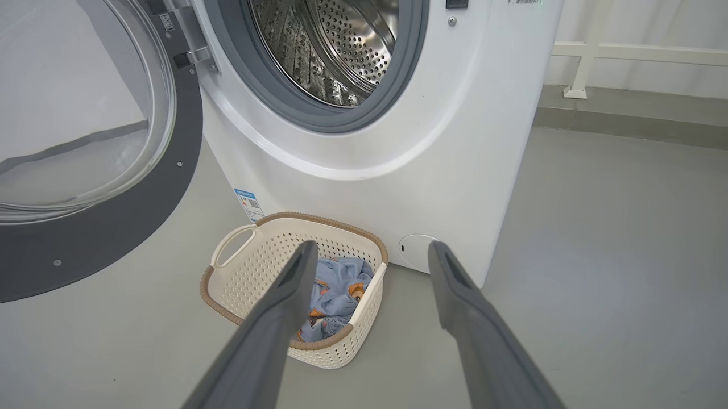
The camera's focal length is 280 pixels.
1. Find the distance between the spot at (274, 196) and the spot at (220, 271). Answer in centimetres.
The distance is about 18.1 cm.
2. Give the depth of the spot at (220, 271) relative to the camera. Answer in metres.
It's about 0.465 m away.
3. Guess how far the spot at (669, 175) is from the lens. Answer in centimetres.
67.2 cm or so.
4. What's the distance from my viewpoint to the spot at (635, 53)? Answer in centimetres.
Somewhere near 74.1 cm.
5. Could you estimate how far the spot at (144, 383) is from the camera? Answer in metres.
About 0.452 m from the camera.
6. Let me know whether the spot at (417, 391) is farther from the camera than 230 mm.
yep
